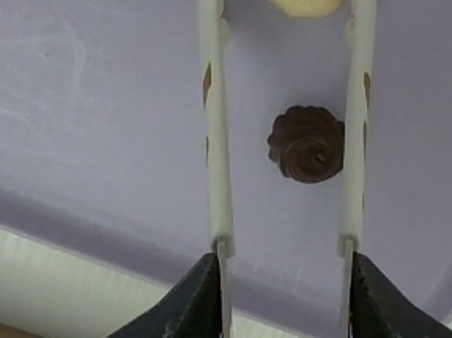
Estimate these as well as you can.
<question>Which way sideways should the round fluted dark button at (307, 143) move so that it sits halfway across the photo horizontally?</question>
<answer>left</answer>
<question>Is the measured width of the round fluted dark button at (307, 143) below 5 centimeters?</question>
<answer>Yes.</answer>
